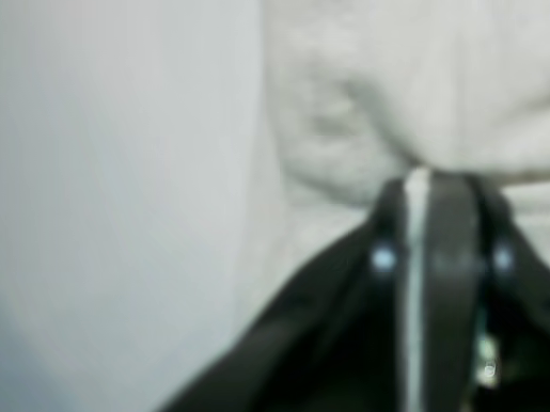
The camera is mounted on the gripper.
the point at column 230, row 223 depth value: 13.2 centimeters.
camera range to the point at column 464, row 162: 10.6 centimeters.
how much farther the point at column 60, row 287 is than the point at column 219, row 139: 2.0 centimeters.
